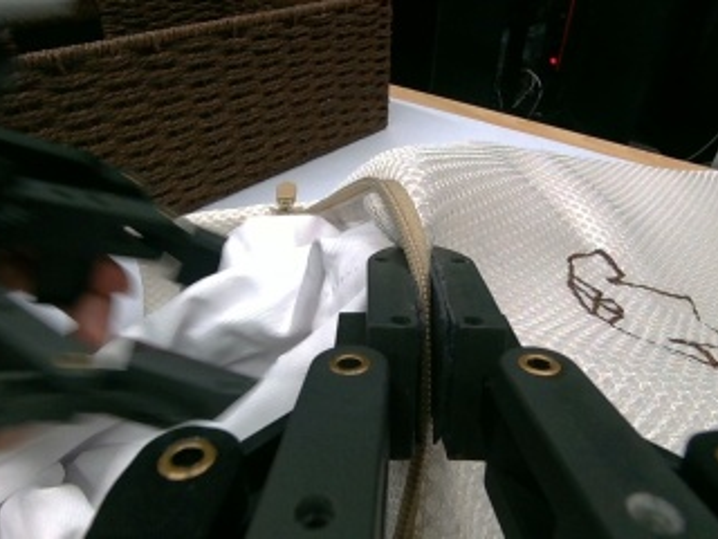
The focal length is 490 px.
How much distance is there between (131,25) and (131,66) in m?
0.28

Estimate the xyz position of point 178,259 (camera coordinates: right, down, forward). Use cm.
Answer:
(-6.8, -0.4, 18.6)

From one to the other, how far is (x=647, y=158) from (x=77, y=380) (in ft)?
1.62

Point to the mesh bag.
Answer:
[595,225]

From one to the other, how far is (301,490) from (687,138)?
70.19 inches

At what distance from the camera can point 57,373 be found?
116 millimetres

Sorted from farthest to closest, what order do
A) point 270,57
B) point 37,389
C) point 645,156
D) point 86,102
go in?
1. point 645,156
2. point 270,57
3. point 86,102
4. point 37,389

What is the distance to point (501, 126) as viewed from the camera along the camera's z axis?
48.6 cm

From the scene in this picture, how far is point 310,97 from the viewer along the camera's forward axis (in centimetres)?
39.4

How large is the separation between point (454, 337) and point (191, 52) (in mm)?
306

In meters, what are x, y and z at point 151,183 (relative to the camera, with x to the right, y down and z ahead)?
(-0.138, -0.058, 0.329)

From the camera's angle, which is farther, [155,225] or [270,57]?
[270,57]

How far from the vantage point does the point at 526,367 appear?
2.70 inches

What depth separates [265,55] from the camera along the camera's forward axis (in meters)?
0.35

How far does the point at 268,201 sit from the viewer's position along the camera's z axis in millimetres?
371

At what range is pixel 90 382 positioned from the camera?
11.4 centimetres

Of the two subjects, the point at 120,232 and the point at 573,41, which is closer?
the point at 120,232

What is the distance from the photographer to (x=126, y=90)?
0.975ft
